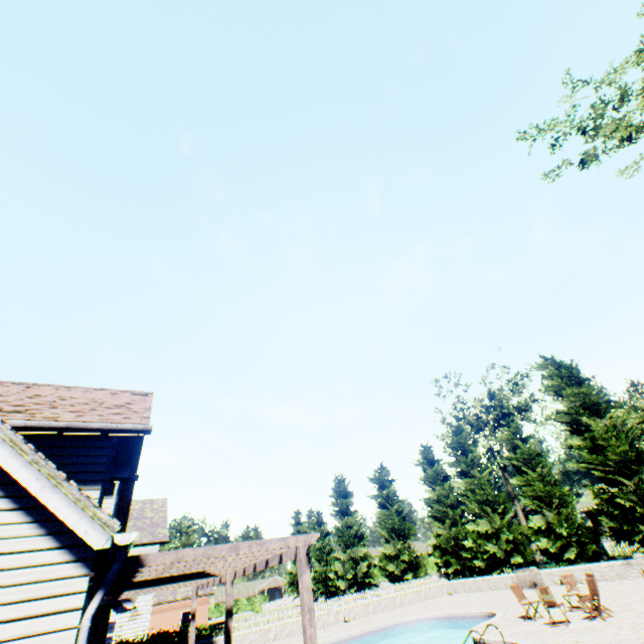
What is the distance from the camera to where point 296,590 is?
47156 millimetres

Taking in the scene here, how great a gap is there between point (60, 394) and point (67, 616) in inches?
183

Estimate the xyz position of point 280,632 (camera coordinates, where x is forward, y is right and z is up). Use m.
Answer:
(20.08, -2.60, -19.36)

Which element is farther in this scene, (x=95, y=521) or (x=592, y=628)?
(x=592, y=628)

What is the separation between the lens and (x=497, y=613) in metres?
15.0

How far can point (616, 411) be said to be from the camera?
22.0 metres

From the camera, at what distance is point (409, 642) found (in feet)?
60.2

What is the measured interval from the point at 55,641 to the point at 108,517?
1272mm

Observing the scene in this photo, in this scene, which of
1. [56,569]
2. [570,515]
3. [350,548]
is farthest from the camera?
[350,548]

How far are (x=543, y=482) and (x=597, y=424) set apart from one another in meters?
5.78

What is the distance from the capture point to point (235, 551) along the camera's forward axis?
17.1 ft

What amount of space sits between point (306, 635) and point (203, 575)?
196 inches

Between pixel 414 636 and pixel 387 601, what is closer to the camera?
pixel 414 636

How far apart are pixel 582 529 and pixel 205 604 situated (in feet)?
141

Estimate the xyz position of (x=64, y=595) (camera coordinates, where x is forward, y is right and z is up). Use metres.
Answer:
(3.99, -3.18, -3.38)

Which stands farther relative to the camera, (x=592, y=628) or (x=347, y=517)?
(x=347, y=517)

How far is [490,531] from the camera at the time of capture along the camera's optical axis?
25906 millimetres

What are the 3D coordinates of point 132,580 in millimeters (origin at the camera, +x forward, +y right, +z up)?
(6172, -3636, -4947)

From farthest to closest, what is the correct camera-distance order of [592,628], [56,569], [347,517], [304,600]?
[347,517], [592,628], [304,600], [56,569]

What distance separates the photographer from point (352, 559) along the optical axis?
39.6 meters

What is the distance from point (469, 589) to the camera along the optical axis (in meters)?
24.7

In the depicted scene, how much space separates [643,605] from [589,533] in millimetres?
12029

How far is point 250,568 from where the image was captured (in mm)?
7562
